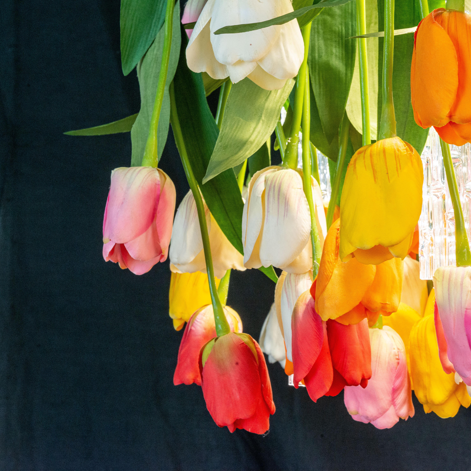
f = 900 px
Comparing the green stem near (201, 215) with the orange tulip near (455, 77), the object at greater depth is the green stem.
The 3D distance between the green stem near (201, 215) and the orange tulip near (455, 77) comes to 6.7 in.
